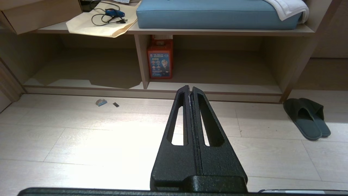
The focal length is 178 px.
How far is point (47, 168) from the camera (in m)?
0.788
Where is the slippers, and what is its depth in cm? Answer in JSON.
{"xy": [306, 118], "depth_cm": 92.3}
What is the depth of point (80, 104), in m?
1.078
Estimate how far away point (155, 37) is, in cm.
109.3
